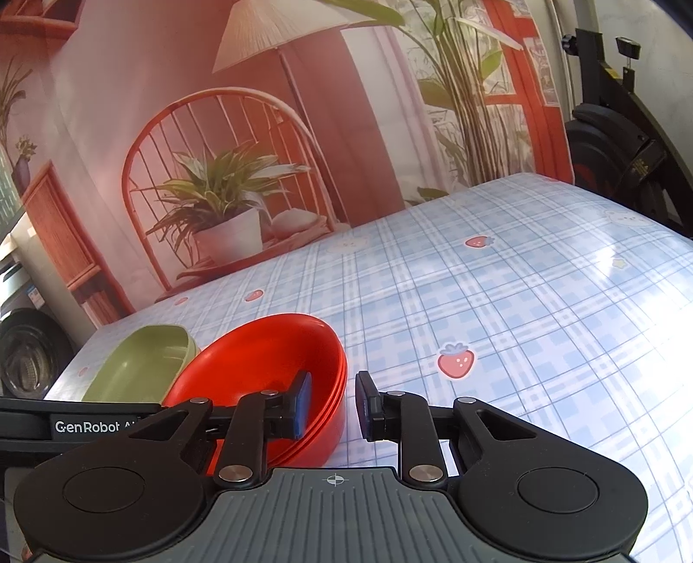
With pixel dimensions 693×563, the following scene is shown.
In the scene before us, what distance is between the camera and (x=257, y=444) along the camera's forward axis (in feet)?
0.218

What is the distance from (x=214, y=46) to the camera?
39.9cm

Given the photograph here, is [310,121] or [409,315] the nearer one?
[409,315]

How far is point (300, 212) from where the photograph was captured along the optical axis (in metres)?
0.585

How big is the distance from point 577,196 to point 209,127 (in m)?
0.581

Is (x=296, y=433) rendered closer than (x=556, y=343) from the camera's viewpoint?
Yes

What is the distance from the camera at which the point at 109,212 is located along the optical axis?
21.86 inches

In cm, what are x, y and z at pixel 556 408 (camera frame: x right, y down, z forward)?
(12.1, 5.8, 13.7)

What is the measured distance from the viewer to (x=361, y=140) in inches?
20.28

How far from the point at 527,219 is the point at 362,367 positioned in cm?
24.8

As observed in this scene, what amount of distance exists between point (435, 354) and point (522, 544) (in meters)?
0.181

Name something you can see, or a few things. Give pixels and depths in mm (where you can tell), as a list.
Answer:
- green plate [143, 364]: 296 mm
- red bowls [269, 351]: 191 mm
- washing machine [30, 359]

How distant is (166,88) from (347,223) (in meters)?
0.438

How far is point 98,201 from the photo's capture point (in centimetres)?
53.9

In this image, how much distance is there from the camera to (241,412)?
0.268ft

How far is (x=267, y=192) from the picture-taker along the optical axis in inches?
21.97

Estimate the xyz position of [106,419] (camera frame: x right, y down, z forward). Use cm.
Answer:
(-9.1, 4.7, 10.1)
